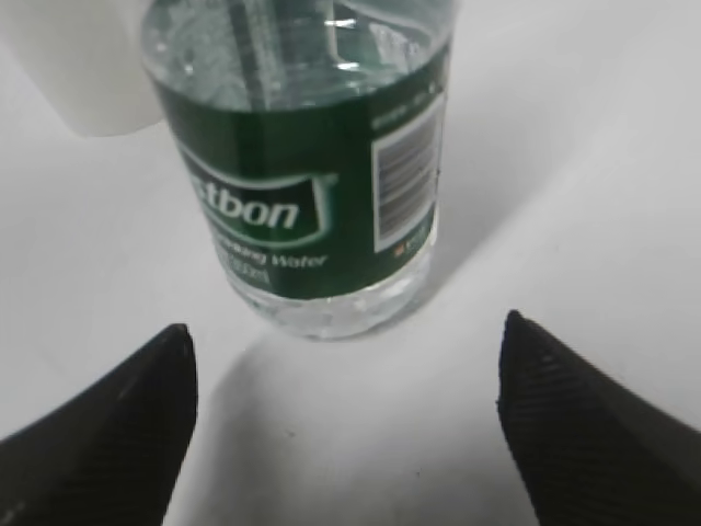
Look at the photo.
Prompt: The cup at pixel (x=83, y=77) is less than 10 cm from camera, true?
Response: No.

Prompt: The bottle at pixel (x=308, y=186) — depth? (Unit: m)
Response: 0.089 m.

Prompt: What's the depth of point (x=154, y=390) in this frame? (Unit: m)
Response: 0.096 m.

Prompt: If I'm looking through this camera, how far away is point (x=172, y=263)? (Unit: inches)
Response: 6.6 in.

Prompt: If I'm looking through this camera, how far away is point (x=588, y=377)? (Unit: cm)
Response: 9.2 cm.

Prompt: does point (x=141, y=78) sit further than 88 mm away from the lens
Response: Yes.

